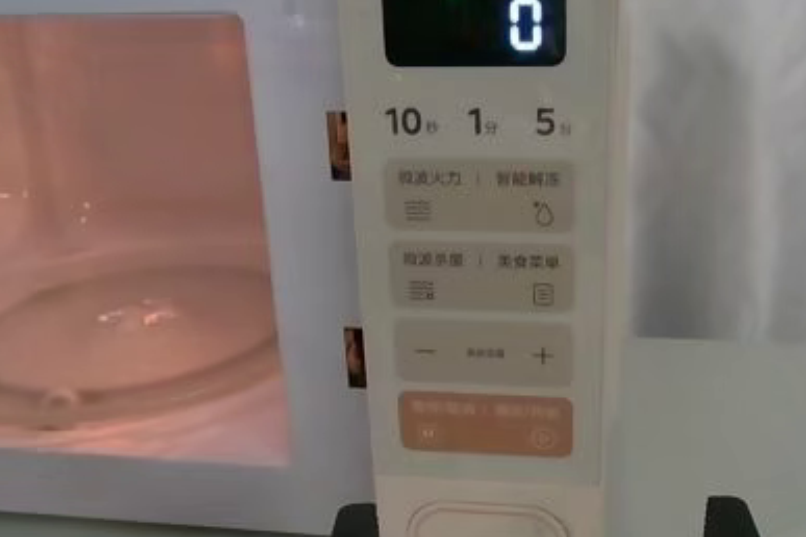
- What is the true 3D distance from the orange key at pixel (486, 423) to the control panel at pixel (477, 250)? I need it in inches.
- Estimated: 2.4 inches.
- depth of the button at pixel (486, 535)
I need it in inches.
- About 11.6 inches.
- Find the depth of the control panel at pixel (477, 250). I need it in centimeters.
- I'd estimate 26.0 centimeters.
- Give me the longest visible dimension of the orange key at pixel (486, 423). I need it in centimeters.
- About 5.9 centimeters.
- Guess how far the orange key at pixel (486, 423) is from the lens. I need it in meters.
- 0.280 meters, roughly.
